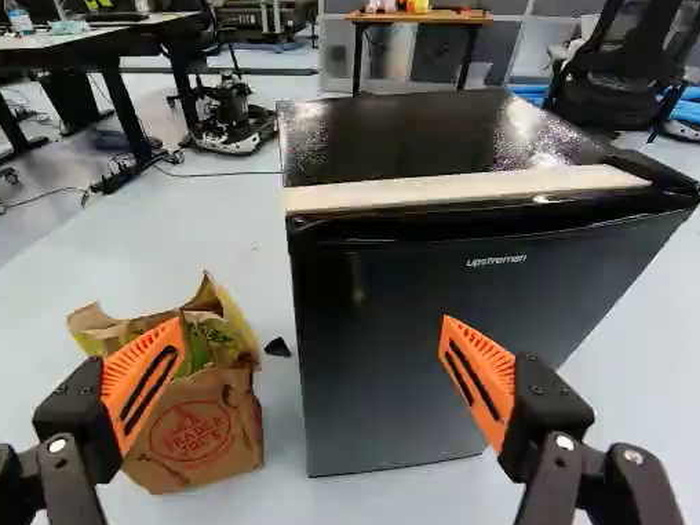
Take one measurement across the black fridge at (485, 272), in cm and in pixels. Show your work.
True span ≈ 43.5 cm
Edge pixels: (293, 290), (653, 258)
Span in the image = √((653 − 293)² + (290 − 258)²) = 361 px
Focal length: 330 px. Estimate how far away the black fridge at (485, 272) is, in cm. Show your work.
Distance = focal length × true span ÷ span in the image = 330 × 43.5 ÷ 361 = 39.8 cm
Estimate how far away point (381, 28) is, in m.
2.85
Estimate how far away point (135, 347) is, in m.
0.15
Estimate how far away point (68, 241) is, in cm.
155.1
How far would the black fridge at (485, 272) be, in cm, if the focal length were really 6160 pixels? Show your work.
Distance = focal length × true span ÷ span in the image = 6160 × 43.5 ÷ 361 = 742.3 cm
